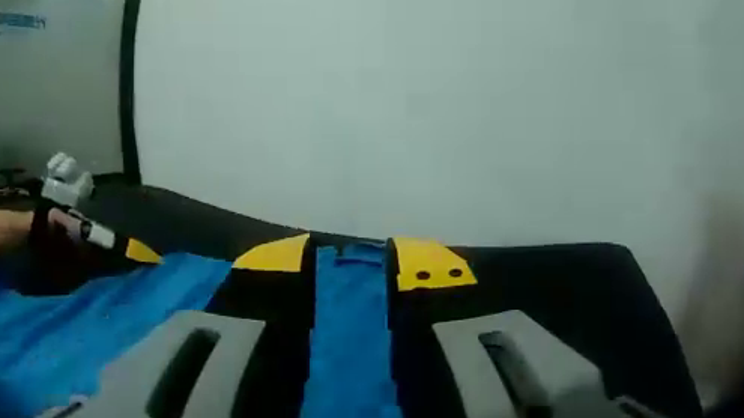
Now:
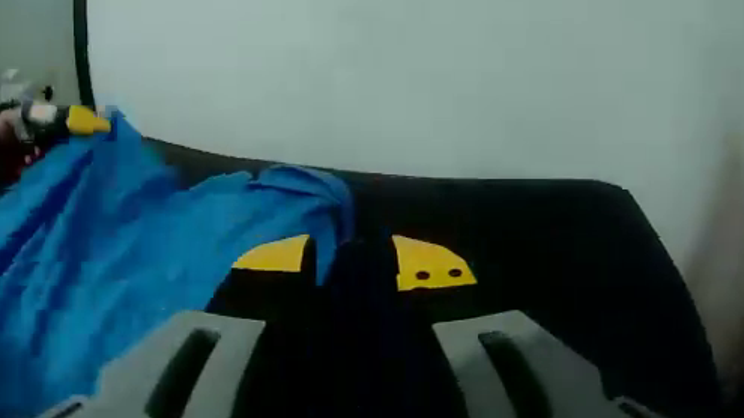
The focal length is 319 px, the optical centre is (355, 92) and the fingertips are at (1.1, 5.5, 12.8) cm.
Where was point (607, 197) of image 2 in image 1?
[606, 252]
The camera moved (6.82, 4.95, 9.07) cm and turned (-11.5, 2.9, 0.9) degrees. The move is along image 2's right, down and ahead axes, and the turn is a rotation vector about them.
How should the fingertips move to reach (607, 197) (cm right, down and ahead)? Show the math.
Same point in image 1: (606, 252)
Lens distortion: too large to triangulate
Depth by eye: about 22.0 cm
Right of the camera: about 24.1 cm
Down from the camera: about 10.1 cm
Offset = (right, down, depth) - fingertips = (24.1, 10.1, 22.0) - (1.1, 5.5, 12.8) = (23.0, 4.6, 9.2) cm
Between the fingers? no
